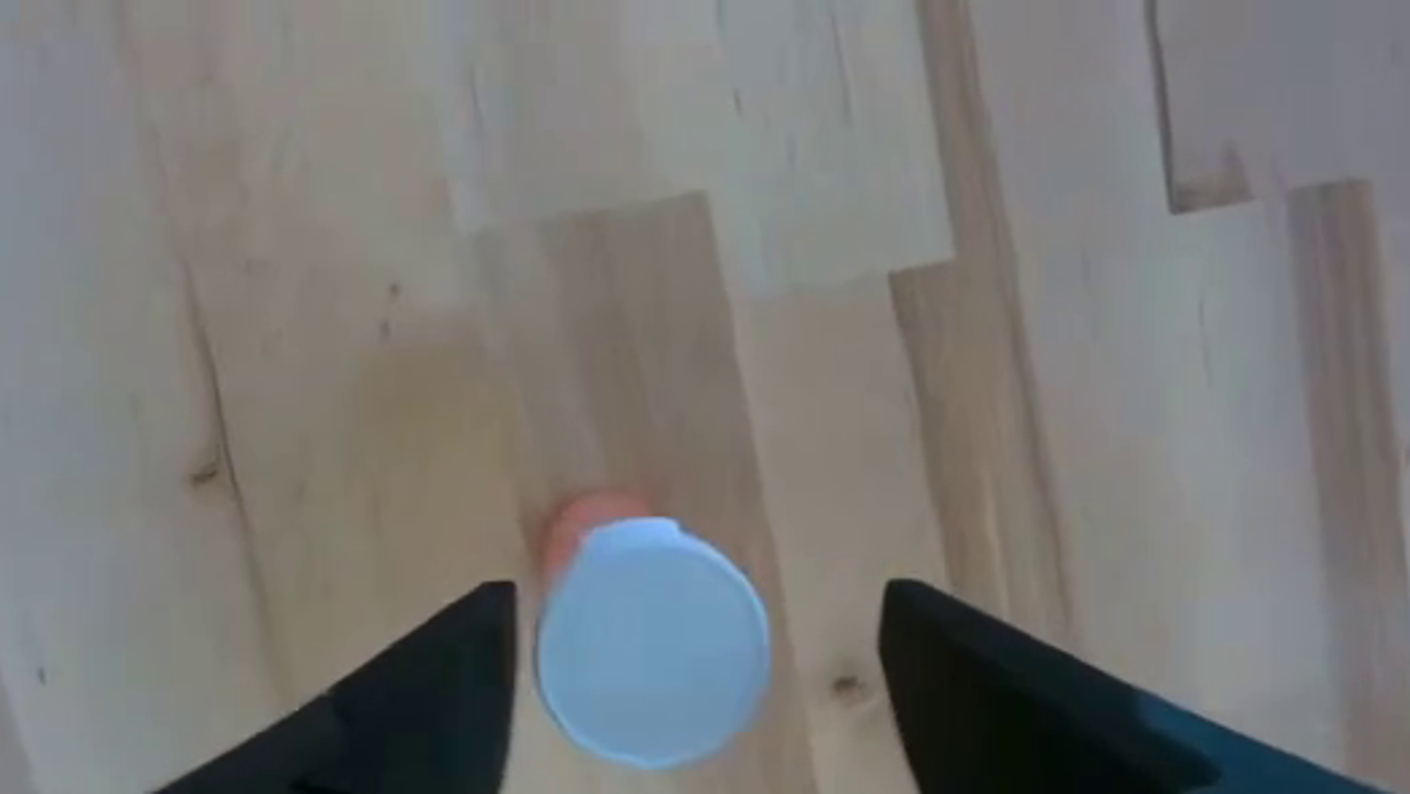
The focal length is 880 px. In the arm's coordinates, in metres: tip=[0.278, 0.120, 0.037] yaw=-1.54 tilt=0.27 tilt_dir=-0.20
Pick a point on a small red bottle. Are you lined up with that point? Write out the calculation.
Small red bottle: at (649, 641)
Where the gripper would land: (722, 629)
Error right in the picture ≈ -0.010 m
Error up in the picture ≈ 0.001 m
Picture right, in the arm's axes = (cos(yaw), sin(yaw)) = (cos(-1.54), sin(-1.54)) = (0.031, -1.000)
Picture up, in the arm's axes = (-sin(yaw), cos(yaw)) = (1.000, 0.031)
Move = error right × picture right + error up × picture up = -0.010 × (0.031, -1.000) + 0.001 × (1.000, 0.031) = (0.001, 0.010) m
New position = tip + move = (0.278, 0.120) + (0.001, 0.010) = (0.279, 0.130) m
Distance to move = √(0.001² + 0.010²) = 0.010 m
Lined up (within 0.02 m)? 0.010 < 0.02, so yes
